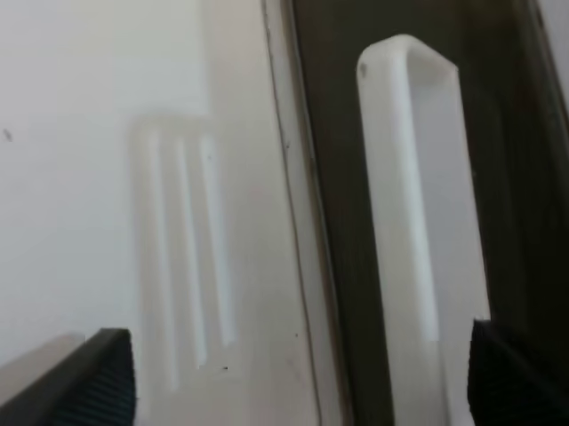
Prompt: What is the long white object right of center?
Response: A white handle-like bar

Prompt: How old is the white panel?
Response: Can't tell from the photo

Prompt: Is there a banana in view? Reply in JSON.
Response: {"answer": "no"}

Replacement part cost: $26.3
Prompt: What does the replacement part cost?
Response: The replacement part costs $26.3.

Prompt: I'm wondering how far point 261,66 is from point 164,410. Give it in centimetres. Digits only.
Response: 11.6

Prompt: distance from camera to the handle at pixel 418,196 in centimetres? Digits only.
Response: 12.1

Prompt: How far does the handle at pixel 418,196 sit from point 25,231 in centimetres? Digits only.
Response: 8.6

